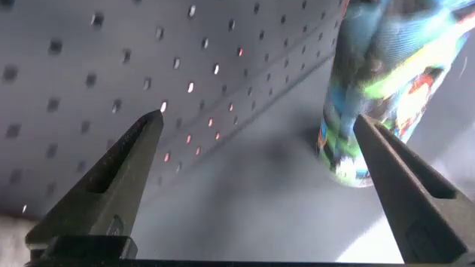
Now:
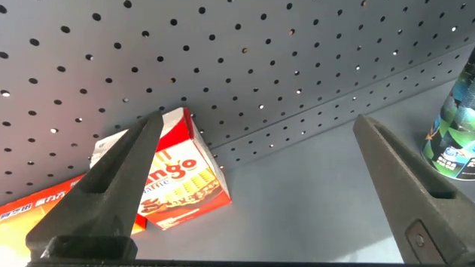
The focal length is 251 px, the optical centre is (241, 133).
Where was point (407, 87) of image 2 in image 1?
[293, 72]
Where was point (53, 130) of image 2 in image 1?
out of view
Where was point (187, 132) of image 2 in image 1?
out of view
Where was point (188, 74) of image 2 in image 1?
out of view
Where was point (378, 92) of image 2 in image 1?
[260, 87]
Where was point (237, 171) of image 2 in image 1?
hidden
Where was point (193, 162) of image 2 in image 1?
out of view
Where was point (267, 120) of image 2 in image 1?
hidden
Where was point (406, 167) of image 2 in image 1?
on the gripper
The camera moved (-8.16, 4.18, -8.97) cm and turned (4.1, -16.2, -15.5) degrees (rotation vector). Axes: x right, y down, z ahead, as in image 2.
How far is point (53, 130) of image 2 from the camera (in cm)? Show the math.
Match in image 1: out of view, so can't triangulate
Depth ≈ 23.2 cm
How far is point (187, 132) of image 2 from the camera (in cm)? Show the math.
Match in image 1: out of view, so can't triangulate
Depth ≈ 22.4 cm
